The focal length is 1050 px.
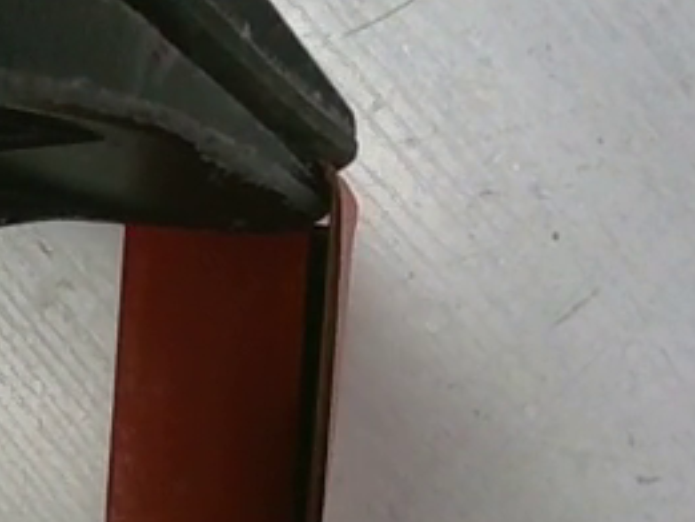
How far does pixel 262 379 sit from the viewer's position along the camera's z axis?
11.4 centimetres

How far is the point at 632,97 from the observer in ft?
0.664

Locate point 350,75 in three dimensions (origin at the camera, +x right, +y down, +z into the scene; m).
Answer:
(0.000, -0.034, 0.198)

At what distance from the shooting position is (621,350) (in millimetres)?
205

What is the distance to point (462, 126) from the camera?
20.0 centimetres

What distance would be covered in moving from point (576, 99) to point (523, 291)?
3.7 centimetres

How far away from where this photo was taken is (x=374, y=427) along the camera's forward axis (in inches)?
7.96

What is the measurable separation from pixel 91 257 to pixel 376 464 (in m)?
0.067

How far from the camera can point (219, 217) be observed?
4.29 inches

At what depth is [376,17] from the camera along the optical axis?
0.198m

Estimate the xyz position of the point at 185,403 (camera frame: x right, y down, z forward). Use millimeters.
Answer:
(-18, 16, 114)

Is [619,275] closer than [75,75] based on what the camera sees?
No

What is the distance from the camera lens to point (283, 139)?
10.5cm

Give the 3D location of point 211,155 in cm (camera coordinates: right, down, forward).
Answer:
(-1.2, -0.9, 9.2)

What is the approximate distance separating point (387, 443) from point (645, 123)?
76 mm

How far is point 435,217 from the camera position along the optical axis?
20.1 centimetres

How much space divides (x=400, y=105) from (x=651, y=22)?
48 mm

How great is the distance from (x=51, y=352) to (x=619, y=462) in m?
0.110

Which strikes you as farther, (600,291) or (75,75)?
(600,291)

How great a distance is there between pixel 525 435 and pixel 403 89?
2.72 inches

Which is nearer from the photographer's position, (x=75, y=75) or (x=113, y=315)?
(x=75, y=75)
